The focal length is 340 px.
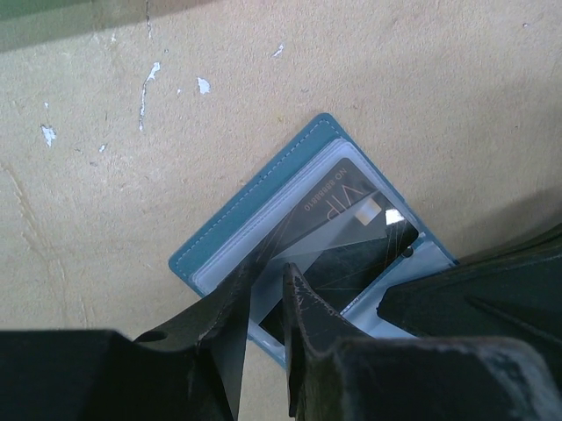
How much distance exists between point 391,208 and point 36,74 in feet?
0.55

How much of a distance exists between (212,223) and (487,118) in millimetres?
143

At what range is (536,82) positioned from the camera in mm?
165

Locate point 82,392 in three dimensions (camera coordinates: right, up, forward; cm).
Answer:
(-1.8, -1.6, 2.9)

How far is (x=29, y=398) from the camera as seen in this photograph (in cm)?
2.9

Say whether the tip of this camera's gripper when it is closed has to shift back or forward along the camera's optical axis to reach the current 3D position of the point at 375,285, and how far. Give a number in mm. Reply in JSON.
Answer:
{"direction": "forward", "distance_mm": 19}

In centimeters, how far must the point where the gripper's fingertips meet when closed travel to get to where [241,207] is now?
3.3

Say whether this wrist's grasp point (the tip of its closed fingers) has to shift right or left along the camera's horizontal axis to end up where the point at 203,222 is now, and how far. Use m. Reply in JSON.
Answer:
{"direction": "left", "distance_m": 0.031}

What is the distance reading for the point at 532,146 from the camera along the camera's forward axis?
0.561ft

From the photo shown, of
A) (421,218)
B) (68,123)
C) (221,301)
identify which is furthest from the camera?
(421,218)

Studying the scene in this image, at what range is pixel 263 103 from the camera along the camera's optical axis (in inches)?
6.11

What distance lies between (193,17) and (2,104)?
90 mm

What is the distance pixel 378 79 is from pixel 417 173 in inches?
1.92

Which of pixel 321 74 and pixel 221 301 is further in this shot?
pixel 321 74

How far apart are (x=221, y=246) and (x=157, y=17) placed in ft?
0.34

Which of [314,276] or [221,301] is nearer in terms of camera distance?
[221,301]

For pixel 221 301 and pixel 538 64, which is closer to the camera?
pixel 221 301

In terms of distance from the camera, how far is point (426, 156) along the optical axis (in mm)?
167

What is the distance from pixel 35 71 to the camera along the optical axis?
144mm

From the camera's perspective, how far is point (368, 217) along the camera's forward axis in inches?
6.33

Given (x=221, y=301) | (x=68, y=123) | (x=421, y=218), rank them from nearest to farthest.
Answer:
(x=221, y=301) → (x=68, y=123) → (x=421, y=218)

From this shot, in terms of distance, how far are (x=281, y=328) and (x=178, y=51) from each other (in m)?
0.14

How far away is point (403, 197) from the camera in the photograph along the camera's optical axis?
6.68 inches

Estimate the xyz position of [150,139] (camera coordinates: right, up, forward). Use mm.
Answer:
(-61, 33, 154)

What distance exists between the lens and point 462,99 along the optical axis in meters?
0.16

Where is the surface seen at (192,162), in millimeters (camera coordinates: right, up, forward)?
(-43, 23, 157)

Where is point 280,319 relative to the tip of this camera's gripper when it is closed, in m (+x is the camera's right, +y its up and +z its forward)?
(0.006, -0.027, 0.018)
